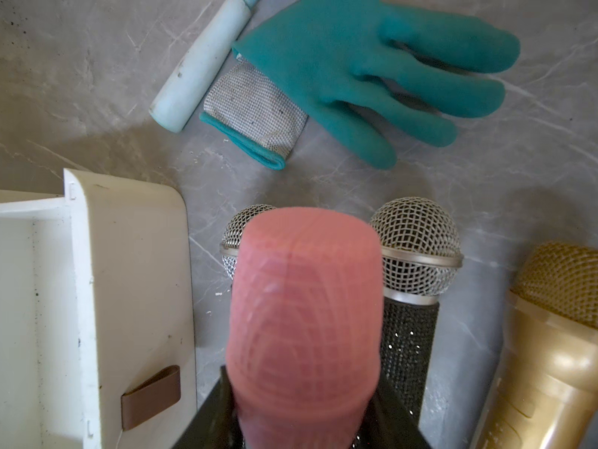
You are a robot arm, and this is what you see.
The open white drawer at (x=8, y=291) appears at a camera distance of 22.1 centimetres.
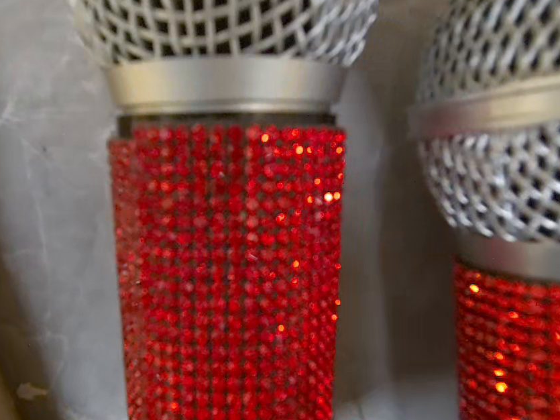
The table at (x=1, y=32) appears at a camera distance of 11.3 centimetres.
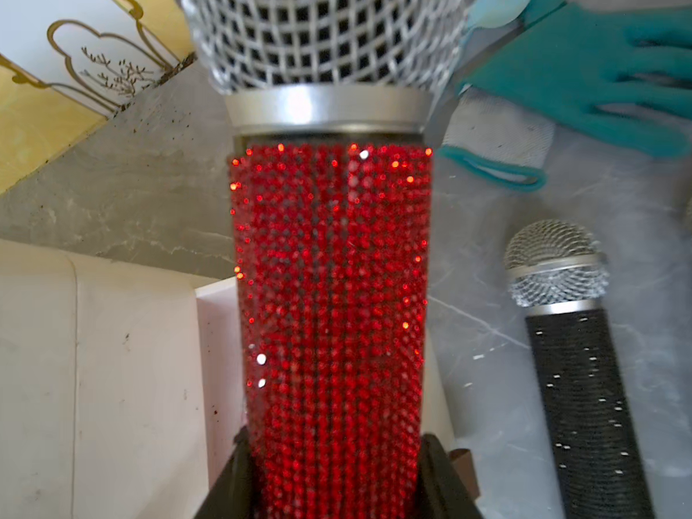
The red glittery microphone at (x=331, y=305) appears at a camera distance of 6.2 centimetres.
